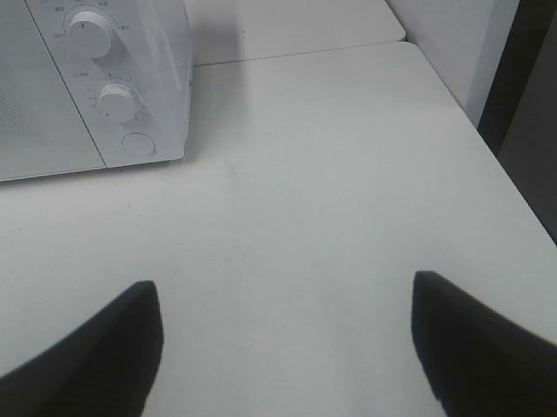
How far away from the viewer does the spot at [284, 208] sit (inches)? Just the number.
19.1
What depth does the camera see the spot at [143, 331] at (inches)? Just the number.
4.5
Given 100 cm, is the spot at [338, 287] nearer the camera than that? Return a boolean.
True
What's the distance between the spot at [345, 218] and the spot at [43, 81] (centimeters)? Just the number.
33.4
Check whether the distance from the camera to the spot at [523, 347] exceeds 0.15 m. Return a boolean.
False
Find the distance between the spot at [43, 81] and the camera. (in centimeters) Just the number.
43.0
